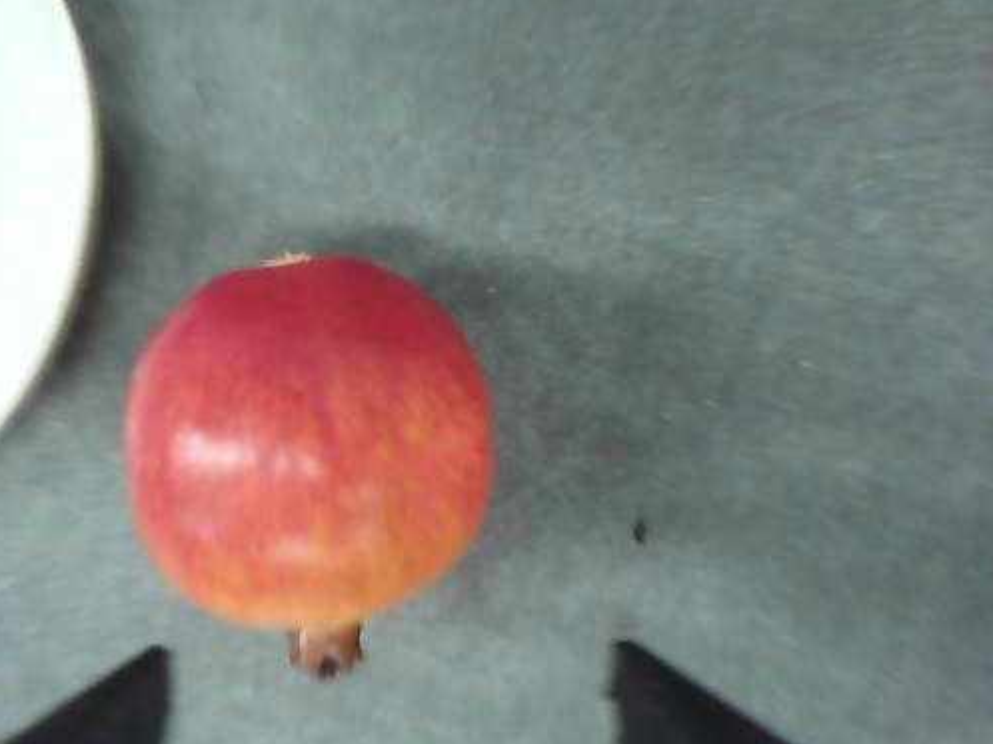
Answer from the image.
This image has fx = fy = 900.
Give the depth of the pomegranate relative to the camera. It's roughly 6 inches from the lens.
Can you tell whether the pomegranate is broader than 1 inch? Yes
